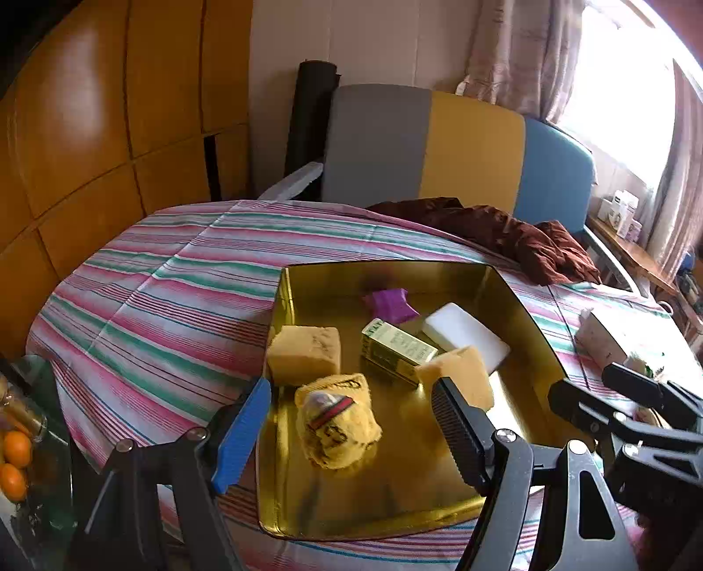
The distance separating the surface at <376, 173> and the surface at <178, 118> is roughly 79 centimeters.
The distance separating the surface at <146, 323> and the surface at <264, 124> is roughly 128 centimeters.
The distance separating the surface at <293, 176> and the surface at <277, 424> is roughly 80 centimeters.
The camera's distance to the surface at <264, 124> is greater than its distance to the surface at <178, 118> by 46 centimeters.
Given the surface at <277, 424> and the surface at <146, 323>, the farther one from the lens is the surface at <146, 323>.
